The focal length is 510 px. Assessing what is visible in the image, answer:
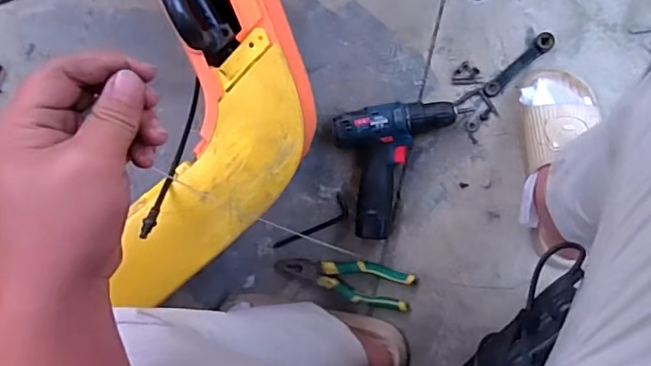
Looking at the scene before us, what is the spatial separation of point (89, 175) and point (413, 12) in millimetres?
620

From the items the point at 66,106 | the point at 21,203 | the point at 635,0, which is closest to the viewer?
the point at 21,203

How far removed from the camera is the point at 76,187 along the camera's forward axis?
0.878 feet

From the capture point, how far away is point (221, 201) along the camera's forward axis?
1.773ft

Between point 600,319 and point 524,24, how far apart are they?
1.789 feet

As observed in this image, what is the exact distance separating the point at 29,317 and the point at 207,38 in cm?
29.6

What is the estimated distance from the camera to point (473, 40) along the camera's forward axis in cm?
75.2

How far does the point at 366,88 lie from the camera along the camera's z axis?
2.587 feet

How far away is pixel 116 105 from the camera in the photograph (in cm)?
29.9

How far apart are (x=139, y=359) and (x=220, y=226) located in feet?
0.602

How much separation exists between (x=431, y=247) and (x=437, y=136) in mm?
173

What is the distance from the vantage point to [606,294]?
330mm

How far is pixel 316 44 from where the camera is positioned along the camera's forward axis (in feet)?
2.651

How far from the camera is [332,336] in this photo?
26.14 inches

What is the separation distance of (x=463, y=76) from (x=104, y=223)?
0.603 metres

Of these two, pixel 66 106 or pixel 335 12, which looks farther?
pixel 335 12

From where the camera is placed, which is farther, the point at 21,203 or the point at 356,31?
the point at 356,31

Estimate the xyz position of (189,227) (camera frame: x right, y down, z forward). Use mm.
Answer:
(-138, 45, 553)

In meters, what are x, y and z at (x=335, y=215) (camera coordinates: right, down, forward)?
(0.018, 0.051, 0.807)

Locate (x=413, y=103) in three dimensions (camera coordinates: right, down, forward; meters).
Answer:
(0.133, -0.119, 0.743)

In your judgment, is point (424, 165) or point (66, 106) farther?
point (424, 165)

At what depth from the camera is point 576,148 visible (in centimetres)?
57.1

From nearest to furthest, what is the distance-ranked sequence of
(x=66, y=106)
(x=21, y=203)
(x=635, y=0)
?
(x=21, y=203), (x=66, y=106), (x=635, y=0)
